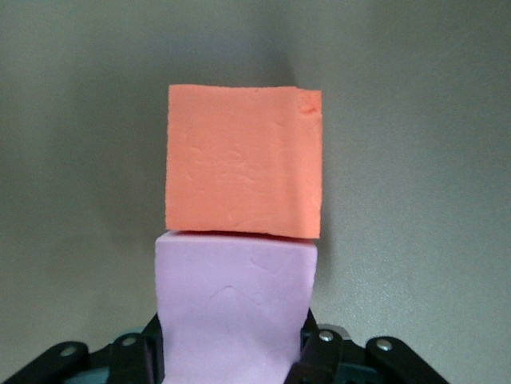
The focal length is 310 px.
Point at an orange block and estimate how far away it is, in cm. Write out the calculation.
Position in the image: (243, 165)
Opposite edges: (167, 158), (321, 163)
Size in pixels = √((321 − 167)² + (163 − 158)²) = 154 px
Real size ≈ 5.9 cm
Distance from the camera = focal length × real size ÷ size in pixels = 310 × 5.9 ÷ 154 = 11.9 cm
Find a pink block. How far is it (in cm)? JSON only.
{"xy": [236, 312], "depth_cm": 11.3}
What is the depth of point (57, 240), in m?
0.195
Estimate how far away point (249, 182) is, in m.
0.115
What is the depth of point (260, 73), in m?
0.177
